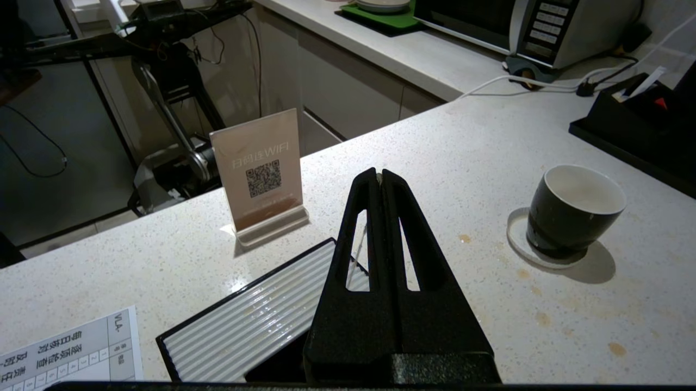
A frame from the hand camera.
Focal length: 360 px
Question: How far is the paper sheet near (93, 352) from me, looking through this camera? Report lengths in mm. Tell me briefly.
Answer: Around 344 millimetres.

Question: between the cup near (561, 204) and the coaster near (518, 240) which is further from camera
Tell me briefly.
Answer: Looks like the coaster.

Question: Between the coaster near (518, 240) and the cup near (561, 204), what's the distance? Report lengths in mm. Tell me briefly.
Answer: About 96 millimetres apart.

